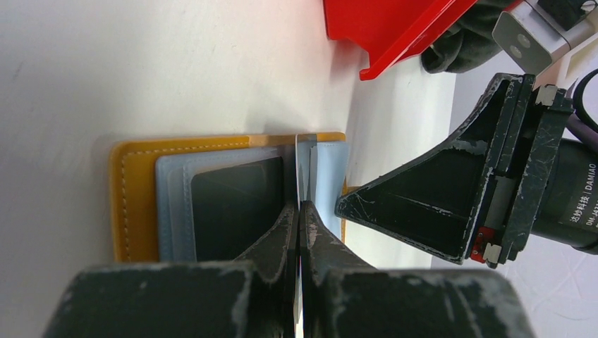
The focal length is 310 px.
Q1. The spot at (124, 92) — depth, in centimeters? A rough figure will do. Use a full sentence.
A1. The spot at (124, 92) sits 9 centimeters from the camera.

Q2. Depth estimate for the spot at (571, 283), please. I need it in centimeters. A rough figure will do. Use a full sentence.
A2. The spot at (571, 283) lies at roughly 56 centimeters from the camera.

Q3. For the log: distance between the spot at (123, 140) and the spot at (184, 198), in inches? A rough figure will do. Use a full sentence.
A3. Going straight from the spot at (123, 140) to the spot at (184, 198) covers 1 inch.

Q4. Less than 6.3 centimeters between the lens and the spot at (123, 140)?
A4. no

